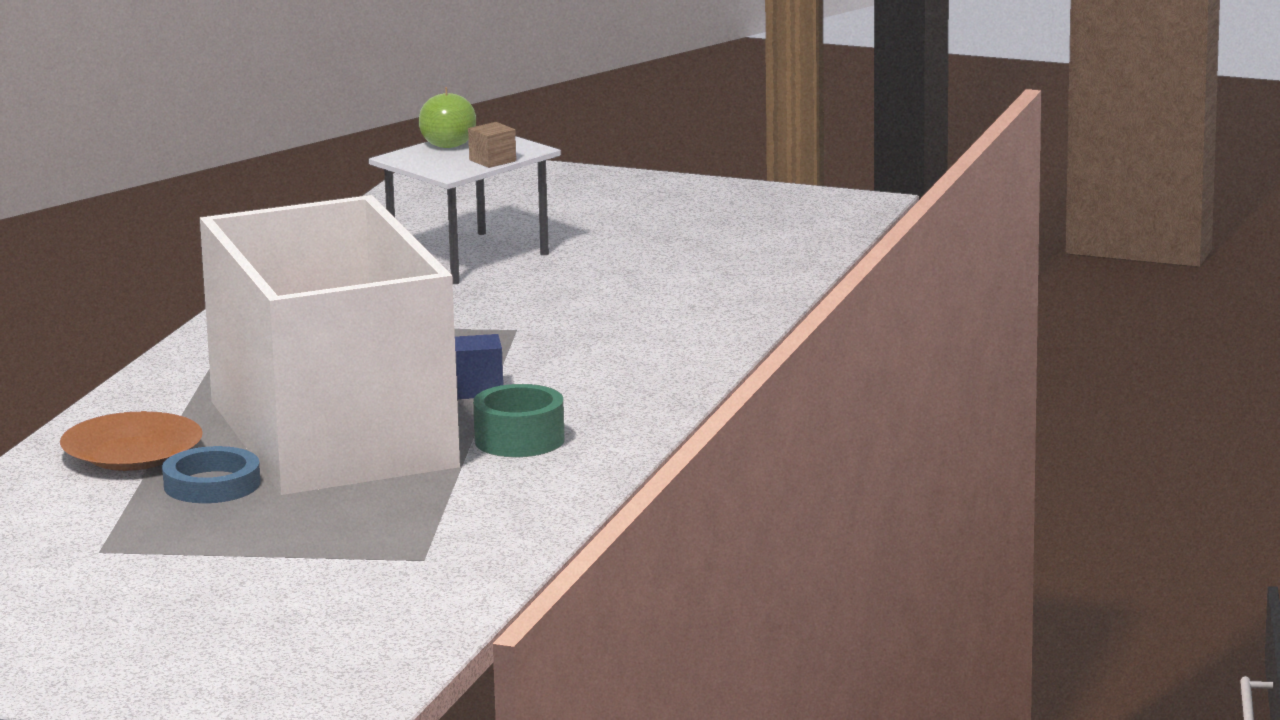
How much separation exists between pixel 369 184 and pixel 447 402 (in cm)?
380.0

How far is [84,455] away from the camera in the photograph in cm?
421.6

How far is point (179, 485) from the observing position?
13.478 ft

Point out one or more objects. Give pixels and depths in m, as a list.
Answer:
- plate (131, 439): 4.272 m

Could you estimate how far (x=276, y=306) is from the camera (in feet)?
13.290

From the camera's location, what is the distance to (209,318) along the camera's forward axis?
4337mm

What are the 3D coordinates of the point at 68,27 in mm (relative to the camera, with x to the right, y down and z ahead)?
(-1144, -666, 7736)

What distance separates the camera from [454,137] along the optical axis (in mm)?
4788

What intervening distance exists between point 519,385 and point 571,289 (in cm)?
45.7

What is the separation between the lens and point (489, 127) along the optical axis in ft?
15.593

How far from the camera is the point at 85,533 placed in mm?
4037

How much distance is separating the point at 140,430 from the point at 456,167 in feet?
2.112

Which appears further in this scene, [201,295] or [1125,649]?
[201,295]

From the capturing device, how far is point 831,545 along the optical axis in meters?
4.272

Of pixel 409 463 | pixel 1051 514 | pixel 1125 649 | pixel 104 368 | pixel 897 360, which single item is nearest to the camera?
pixel 409 463

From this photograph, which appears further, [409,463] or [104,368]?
[104,368]

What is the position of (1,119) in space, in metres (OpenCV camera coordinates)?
(-1.271, -0.479, 7.694)

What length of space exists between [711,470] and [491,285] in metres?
0.947
